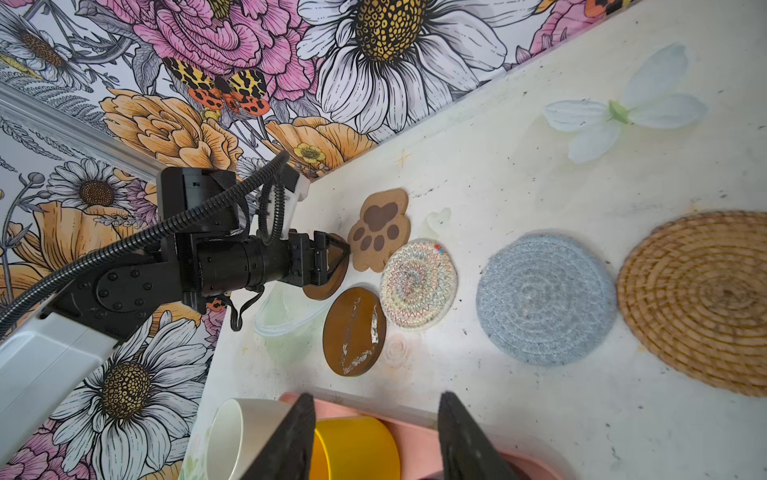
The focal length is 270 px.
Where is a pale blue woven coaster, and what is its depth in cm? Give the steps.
Location: (547, 311)
Edge pixels: (506, 352), (584, 249)
Size in the image = sqrt((584 - 506)^2 + (352 - 249)^2) = 129 px
Actual size: about 10.4 cm
Distance from the camera = focal length * actual size / size in the image = 270 * 10.4 / 129 = 21.8 cm
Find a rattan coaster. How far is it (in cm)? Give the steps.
Location: (693, 274)
Edge pixels: (692, 216), (692, 377)
Size in the image = 377 - 216 = 161 px
Actual size: about 10.2 cm
Distance from the camera = focal length * actual size / size in the image = 270 * 10.2 / 161 = 17.1 cm
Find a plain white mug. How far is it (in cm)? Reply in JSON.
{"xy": [246, 421], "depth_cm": 28.9}
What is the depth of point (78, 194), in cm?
56.1
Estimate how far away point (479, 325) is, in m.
0.264
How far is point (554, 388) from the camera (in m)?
0.212
